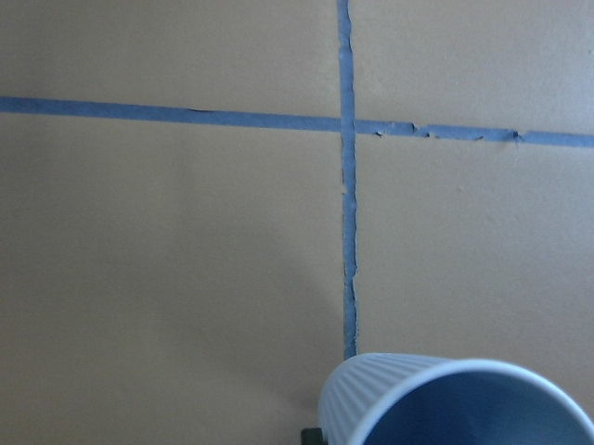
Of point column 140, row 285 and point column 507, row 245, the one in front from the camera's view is point column 140, row 285.
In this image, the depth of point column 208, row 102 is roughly 27.5 centimetres.
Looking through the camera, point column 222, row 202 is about 26.8 centimetres away.
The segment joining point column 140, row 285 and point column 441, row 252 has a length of 19.2 centimetres.
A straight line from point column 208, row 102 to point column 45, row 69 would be 9.8 centimetres long.
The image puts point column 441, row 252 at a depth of 28.8 centimetres.
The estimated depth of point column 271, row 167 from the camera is 27.6 centimetres.
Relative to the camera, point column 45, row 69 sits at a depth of 26.0 centimetres.
